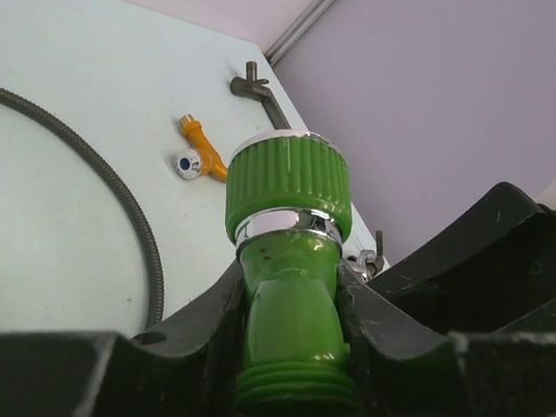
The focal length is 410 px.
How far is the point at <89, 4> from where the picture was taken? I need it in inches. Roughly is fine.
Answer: Approximately 23 inches.
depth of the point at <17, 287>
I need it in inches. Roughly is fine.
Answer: Approximately 13 inches.
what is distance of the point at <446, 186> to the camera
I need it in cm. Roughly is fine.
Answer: Approximately 77 centimetres.
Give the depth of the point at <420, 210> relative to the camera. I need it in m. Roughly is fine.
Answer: Approximately 0.81 metres.
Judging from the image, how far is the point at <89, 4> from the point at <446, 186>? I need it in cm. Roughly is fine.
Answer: Approximately 67 centimetres.
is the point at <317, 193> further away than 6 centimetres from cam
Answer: Yes.
